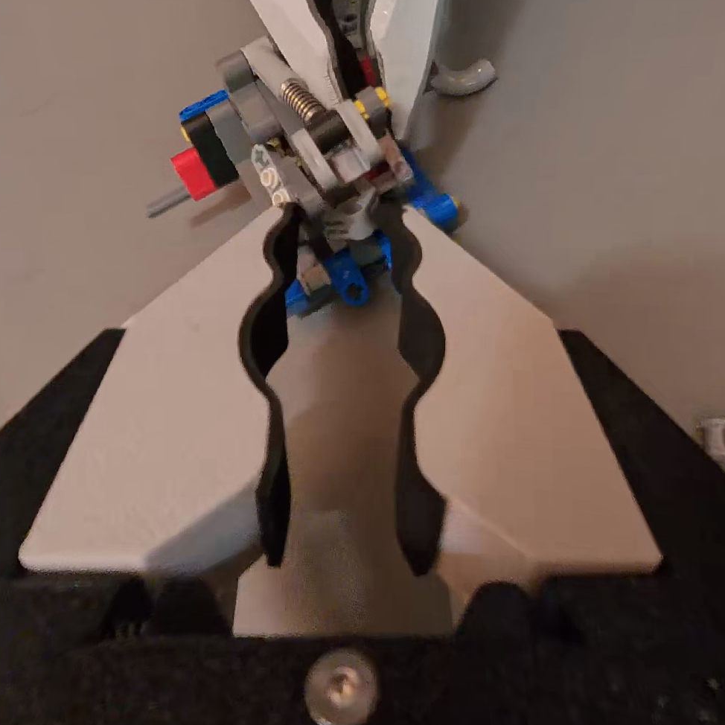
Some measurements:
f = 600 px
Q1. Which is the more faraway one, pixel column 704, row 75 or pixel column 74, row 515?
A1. Pixel column 704, row 75.

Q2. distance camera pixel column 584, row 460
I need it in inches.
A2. 3.1 inches.

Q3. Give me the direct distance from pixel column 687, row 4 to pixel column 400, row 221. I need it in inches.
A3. 5.3 inches.

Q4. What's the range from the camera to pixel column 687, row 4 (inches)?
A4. 6.9 inches.

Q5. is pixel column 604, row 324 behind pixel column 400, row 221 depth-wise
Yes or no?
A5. Yes.

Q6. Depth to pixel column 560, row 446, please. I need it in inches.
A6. 3.1 inches.

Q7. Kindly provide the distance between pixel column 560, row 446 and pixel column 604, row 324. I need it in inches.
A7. 3.4 inches.

